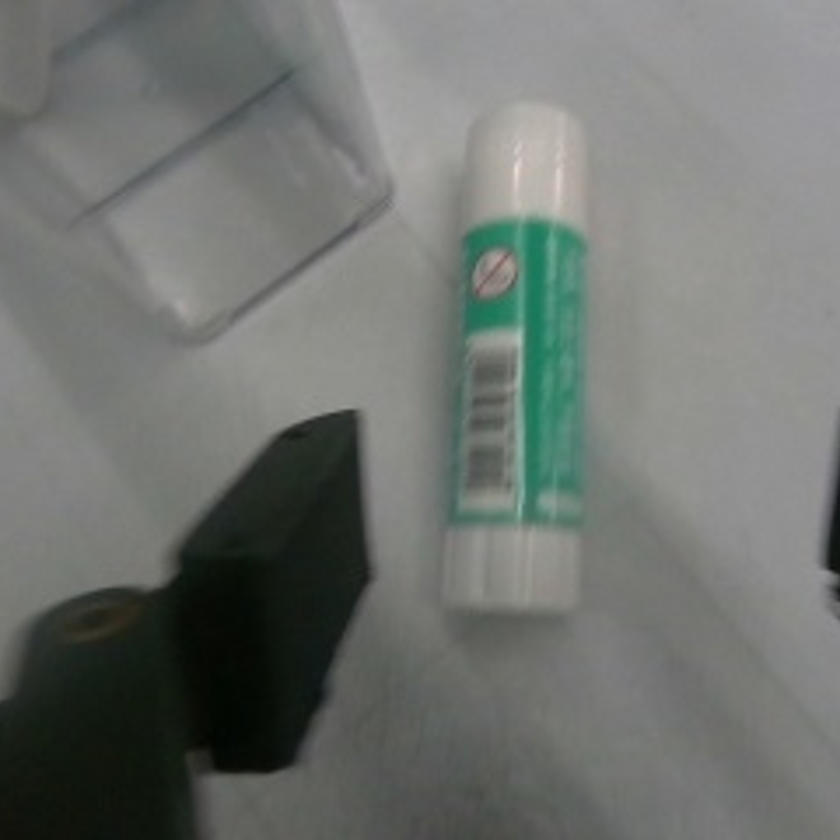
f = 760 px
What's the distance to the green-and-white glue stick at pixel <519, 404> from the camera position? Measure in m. 0.137
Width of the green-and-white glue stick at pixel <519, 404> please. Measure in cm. 2.3
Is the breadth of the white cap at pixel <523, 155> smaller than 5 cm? yep
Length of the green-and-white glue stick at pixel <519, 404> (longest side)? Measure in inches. 3.9
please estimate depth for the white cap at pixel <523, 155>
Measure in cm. 14.8
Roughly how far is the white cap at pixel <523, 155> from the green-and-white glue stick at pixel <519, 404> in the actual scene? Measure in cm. 5.0
